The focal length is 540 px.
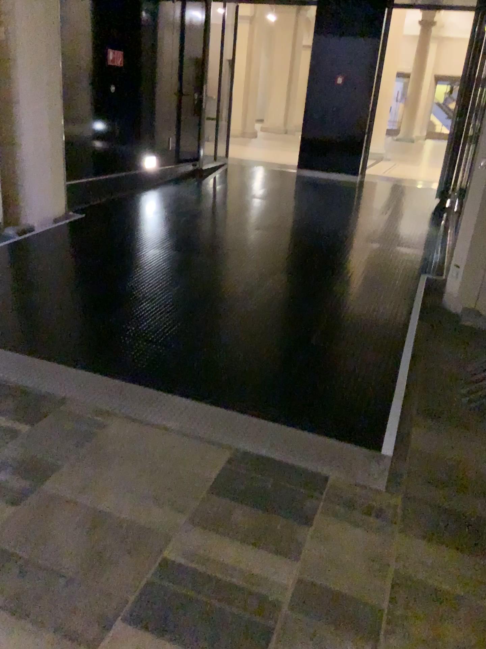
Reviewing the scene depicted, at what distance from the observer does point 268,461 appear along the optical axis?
2.41 meters

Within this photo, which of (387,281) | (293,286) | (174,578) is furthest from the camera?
(387,281)

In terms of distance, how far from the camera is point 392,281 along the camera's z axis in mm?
4664

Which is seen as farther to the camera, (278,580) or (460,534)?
(460,534)

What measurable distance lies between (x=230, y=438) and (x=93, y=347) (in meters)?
1.16

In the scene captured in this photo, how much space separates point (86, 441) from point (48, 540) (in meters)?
0.59

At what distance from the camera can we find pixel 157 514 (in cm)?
206

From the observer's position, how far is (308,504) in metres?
2.18

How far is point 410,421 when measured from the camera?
2852mm

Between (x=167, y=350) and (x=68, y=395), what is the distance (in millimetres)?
695

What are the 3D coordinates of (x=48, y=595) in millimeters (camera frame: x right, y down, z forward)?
(-609, 872, 1690)

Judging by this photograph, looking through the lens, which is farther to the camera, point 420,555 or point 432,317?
point 432,317

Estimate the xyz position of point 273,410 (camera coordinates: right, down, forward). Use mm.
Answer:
(162, 480, 2777)

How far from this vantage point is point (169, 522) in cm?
203

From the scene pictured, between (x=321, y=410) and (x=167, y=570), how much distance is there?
1.25m

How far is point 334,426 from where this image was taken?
269 centimetres

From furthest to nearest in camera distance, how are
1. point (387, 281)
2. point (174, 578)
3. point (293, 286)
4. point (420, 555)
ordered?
point (387, 281) > point (293, 286) > point (420, 555) > point (174, 578)

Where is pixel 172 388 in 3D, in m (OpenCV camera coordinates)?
(-0.38, 0.38, 2.92)

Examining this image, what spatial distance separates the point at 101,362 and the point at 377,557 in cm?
185

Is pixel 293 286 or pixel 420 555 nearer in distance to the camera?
pixel 420 555

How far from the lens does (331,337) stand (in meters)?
3.60

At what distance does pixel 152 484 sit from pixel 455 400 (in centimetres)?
183

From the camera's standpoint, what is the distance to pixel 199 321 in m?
3.63
